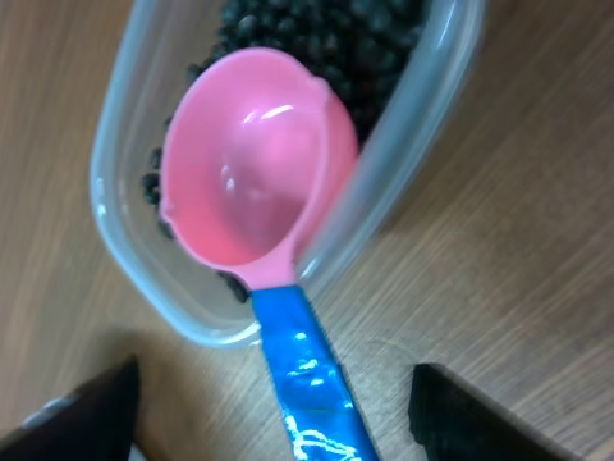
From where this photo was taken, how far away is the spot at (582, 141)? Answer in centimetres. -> It's roughly 14.9 cm from the lens.
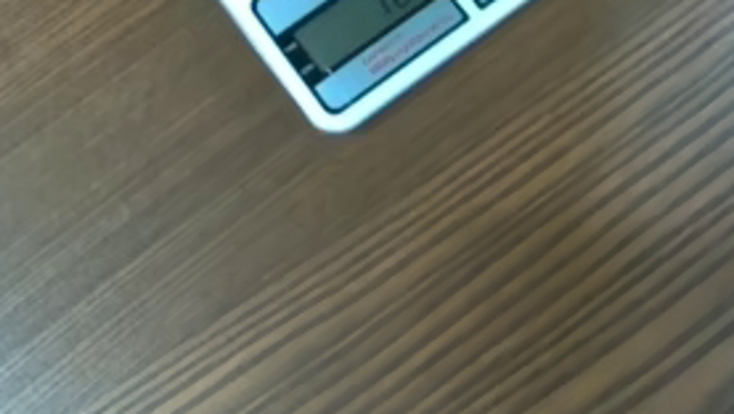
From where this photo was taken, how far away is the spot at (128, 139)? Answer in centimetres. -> It's roughly 33.7 cm from the lens.
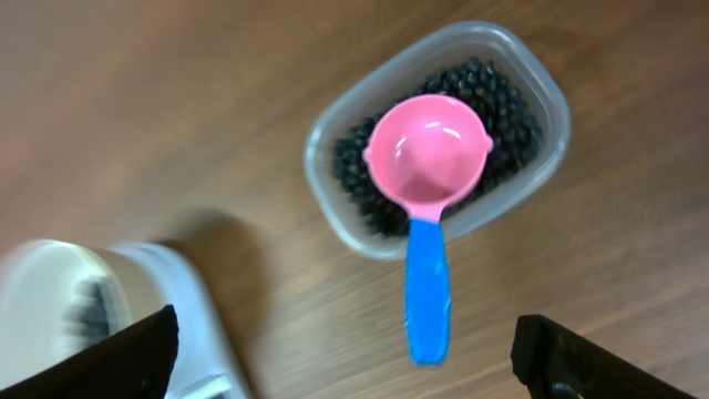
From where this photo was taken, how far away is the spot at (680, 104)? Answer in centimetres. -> It's roughly 24.6 cm from the lens.
